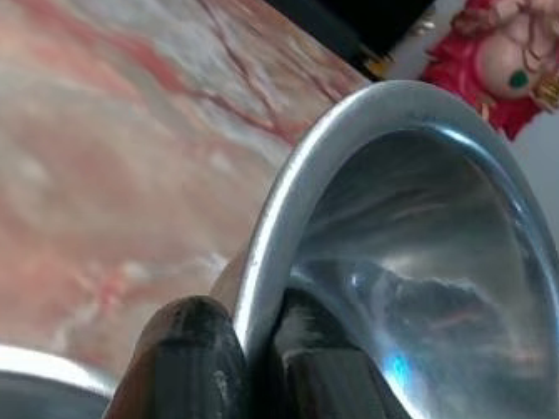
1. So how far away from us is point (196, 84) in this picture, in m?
It's 0.481 m away.
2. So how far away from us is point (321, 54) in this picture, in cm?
That's 80.2 cm.
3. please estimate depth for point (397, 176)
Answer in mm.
About 154 mm.
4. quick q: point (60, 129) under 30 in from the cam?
Yes.
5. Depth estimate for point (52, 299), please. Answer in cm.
Roughly 24.1 cm from the viewpoint.
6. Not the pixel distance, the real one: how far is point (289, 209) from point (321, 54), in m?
The distance is about 0.726 m.
